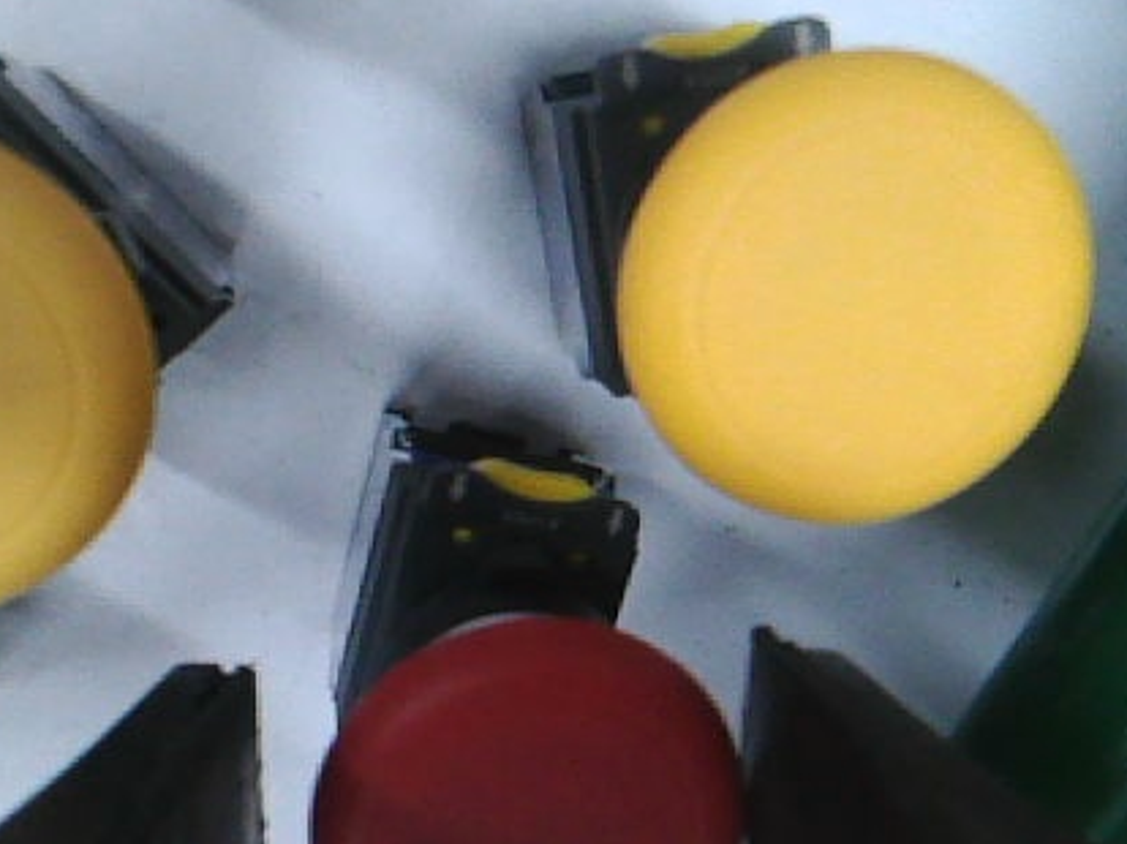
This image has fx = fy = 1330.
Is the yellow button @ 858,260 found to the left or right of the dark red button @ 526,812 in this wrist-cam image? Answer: right
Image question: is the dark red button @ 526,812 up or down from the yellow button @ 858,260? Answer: down
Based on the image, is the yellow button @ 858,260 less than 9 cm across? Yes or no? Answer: yes
